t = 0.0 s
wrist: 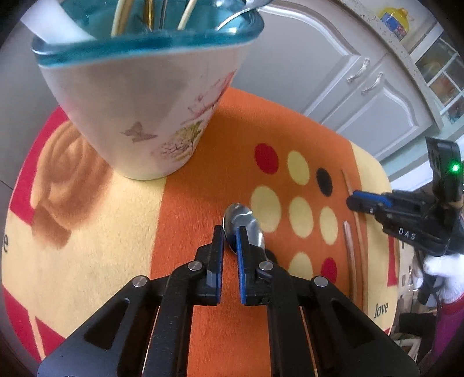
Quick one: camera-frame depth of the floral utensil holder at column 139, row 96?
Around 0.049 meters.
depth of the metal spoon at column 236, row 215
It's 0.130 meters away.
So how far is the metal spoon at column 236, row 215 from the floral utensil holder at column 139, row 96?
About 0.102 meters apart.
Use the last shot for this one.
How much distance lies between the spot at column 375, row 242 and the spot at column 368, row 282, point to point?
Looks like 0.063 meters.
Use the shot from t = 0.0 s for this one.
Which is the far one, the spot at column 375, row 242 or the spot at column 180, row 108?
The spot at column 375, row 242, by depth.
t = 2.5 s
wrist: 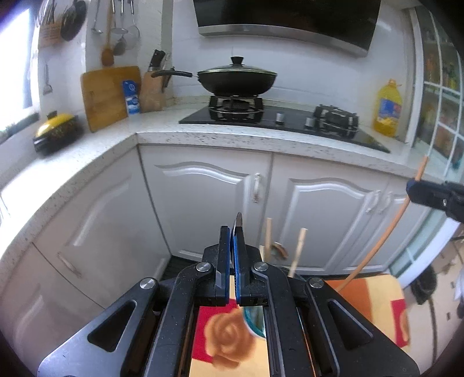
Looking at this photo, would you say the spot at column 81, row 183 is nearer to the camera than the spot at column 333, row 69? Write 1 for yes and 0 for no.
1
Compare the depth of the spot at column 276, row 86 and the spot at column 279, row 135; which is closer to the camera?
The spot at column 279, row 135 is closer to the camera.
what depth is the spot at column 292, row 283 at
Around 0.072 meters.
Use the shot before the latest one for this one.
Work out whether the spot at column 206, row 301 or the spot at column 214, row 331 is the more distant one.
I think the spot at column 214, row 331.
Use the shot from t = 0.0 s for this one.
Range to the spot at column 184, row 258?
0.121 meters or so.
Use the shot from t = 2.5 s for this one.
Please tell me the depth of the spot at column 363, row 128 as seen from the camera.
The camera is 0.747 meters from the spot at column 363, row 128.
